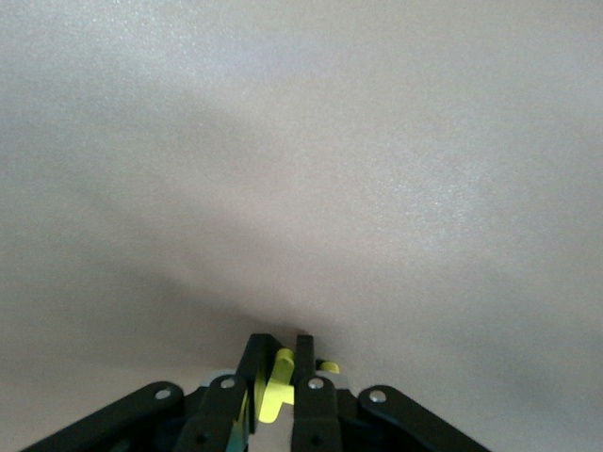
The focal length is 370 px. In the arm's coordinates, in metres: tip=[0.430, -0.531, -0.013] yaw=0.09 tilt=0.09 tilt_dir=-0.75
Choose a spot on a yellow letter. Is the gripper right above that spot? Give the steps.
Yellow letter: pixel (279, 388)
Going straight down, the gripper lands at: (281, 367)
Gap right in the picture ≈ -0.001 m
Gap up in the picture ≈ 0.000 m
Picture right, in the arm's axes = (cos(yaw), sin(yaw)) = (cos(0.09), sin(0.09)) = (0.996, 0.090)
Picture up, in the arm's axes = (-sin(yaw), cos(yaw)) = (-0.090, 0.996)
Move = gap right × picture right + gap up × picture up = -0.001 × (0.996, 0.090) + 0.000 × (-0.090, 0.996) = (-0.001, 0.000) m
New position = tip + move = (0.430, -0.531) + (-0.001, 0.000) = (0.429, -0.531) m
Distance to move = √((-0.001)² + 0.000²) = 0.001 m
Lined up (within 0.02 m)? 0.001 < 0.02, so yes
